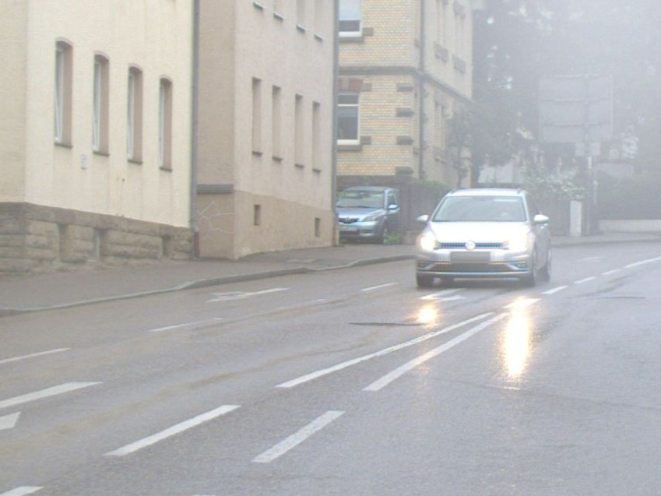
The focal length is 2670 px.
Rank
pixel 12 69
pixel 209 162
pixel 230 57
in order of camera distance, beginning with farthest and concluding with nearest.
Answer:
pixel 230 57 > pixel 209 162 > pixel 12 69

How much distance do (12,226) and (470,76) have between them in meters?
42.0

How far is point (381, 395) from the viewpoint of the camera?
17810 mm

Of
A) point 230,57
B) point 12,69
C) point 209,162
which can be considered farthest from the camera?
point 230,57

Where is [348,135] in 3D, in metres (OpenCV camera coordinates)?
(0.42, -2.56, 60.95)

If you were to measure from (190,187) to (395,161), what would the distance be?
2763cm

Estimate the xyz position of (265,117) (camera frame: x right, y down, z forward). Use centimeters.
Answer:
(-129, -258, 5294)

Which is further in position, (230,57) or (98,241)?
(230,57)

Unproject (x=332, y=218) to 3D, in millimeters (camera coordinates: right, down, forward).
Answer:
(40, -649, 59141)

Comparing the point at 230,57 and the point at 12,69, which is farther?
the point at 230,57

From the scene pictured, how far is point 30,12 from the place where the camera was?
39.2 m

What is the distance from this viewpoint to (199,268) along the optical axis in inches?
1736

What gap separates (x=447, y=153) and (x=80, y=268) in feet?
119

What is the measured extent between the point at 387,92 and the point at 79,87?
34198 millimetres

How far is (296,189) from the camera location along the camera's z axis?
55727 millimetres

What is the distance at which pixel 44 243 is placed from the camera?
3908 cm

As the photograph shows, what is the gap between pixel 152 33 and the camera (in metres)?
44.6

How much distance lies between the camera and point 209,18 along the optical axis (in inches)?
1905

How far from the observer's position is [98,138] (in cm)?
4144

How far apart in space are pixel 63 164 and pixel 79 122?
1251 mm

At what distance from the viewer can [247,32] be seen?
52449 millimetres

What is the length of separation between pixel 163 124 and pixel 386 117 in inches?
1153
